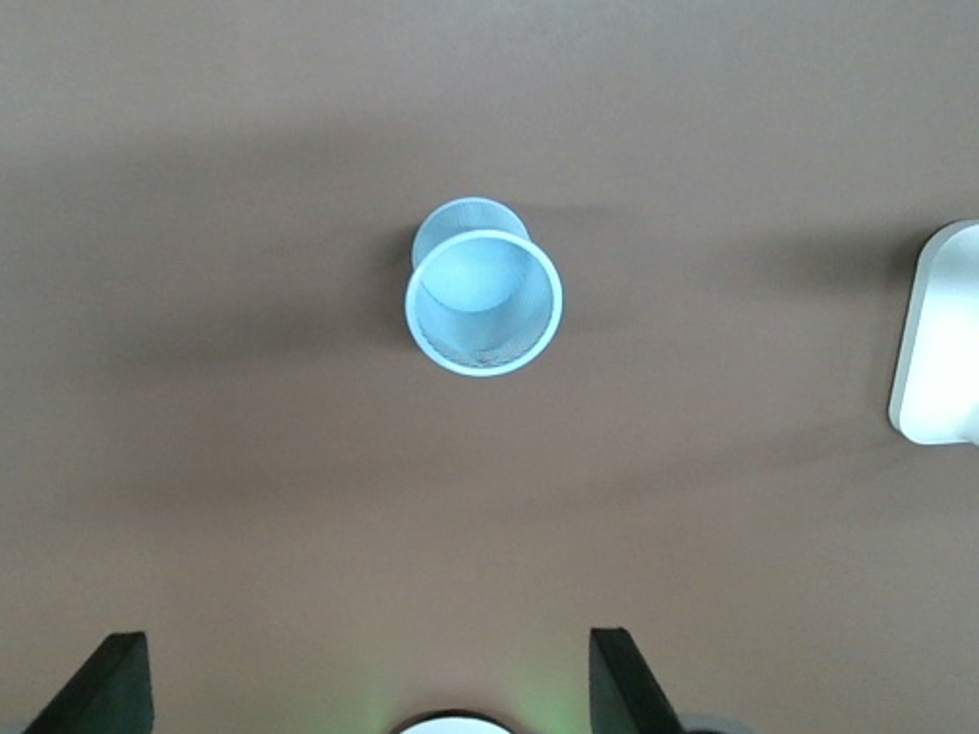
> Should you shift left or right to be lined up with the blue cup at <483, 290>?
Right.
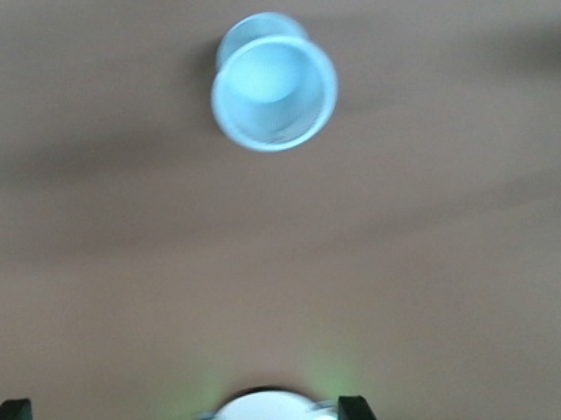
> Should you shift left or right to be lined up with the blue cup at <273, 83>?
Right.
